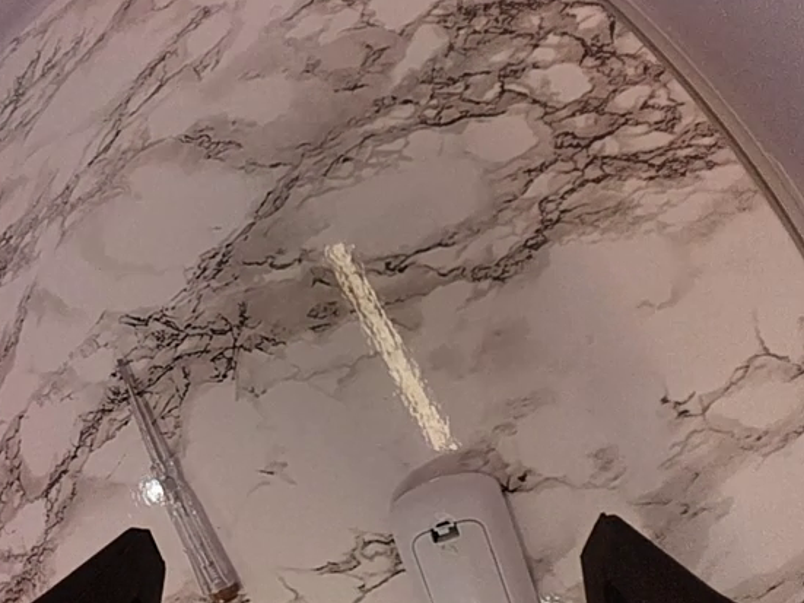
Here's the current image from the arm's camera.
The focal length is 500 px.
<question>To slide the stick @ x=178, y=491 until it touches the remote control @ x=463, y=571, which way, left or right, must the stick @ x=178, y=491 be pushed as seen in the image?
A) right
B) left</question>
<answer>A</answer>
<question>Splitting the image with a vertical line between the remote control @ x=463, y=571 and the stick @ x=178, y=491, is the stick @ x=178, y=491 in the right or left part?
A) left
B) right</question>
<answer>A</answer>
